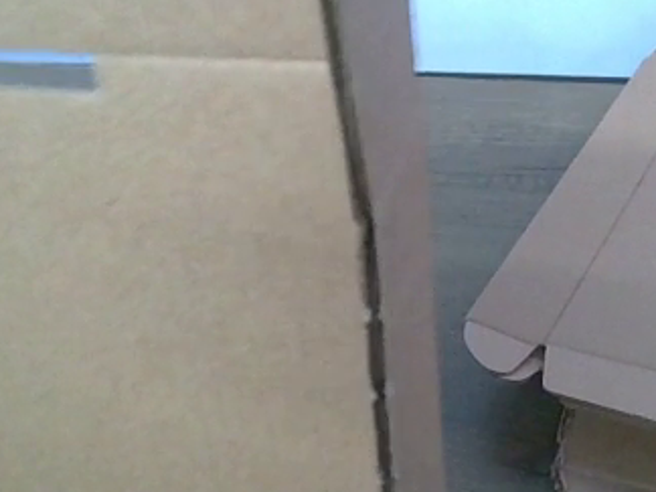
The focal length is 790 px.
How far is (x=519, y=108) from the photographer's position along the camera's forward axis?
44.3 cm

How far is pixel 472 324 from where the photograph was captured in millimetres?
282

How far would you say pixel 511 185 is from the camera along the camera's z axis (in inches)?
15.36

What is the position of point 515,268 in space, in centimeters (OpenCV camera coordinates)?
(7.3, 0.9, 30.2)

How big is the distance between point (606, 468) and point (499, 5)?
1.060 ft

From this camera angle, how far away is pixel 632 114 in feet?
1.190

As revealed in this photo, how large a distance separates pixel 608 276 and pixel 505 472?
0.084 m

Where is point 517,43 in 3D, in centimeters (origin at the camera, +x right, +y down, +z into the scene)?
(11.9, -12.6, 49.4)

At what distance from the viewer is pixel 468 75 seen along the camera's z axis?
52.3cm

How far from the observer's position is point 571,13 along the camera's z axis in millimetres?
465

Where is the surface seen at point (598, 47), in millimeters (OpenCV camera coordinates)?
(163, -120, 471)

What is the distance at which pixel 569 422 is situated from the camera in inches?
10.17

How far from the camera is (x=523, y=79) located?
50.7cm

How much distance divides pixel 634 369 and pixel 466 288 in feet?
0.334

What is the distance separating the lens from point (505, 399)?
291 mm

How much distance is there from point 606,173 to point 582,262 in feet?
0.186

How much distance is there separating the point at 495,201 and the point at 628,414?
16.9cm

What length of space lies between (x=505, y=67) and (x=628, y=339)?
0.284 metres
